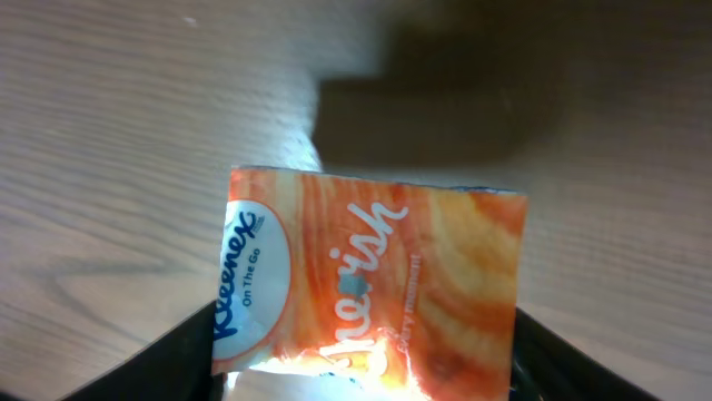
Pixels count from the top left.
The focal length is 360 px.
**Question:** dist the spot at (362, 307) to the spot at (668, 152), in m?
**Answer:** 0.105

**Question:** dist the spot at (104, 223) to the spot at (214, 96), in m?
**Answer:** 0.098

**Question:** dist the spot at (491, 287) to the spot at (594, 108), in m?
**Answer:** 0.073

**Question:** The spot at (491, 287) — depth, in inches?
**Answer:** 2.7

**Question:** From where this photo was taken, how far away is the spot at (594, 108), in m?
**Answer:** 0.106

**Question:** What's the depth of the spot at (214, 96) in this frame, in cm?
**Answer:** 13.2

